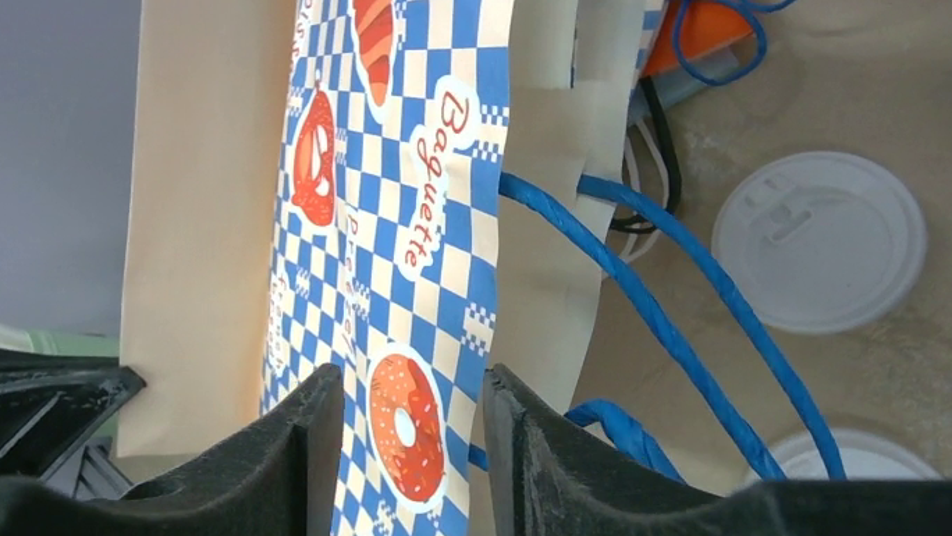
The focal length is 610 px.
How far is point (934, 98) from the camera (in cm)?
28.5
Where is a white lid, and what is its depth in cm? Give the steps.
Location: (819, 240)
Edges: (770, 165), (879, 316)
Size in the image = sqrt((879 - 770)**2 + (316 - 165)**2) = 186 px
True size ~ 8.6 cm
Distance = focal length * true size / size in the image = 610 * 8.6 / 186 = 28.2 cm
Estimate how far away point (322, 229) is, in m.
0.228
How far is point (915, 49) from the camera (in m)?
0.292
